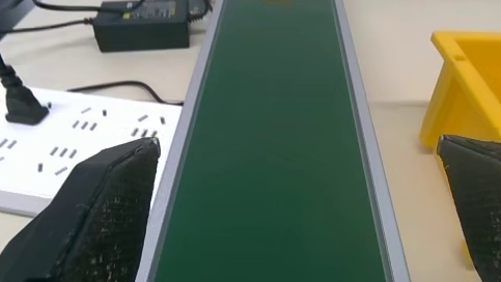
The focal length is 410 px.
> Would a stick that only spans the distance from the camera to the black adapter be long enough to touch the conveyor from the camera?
yes
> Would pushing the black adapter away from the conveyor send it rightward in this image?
no
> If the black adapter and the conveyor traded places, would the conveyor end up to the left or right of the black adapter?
left
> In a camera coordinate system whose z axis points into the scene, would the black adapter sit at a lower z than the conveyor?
no
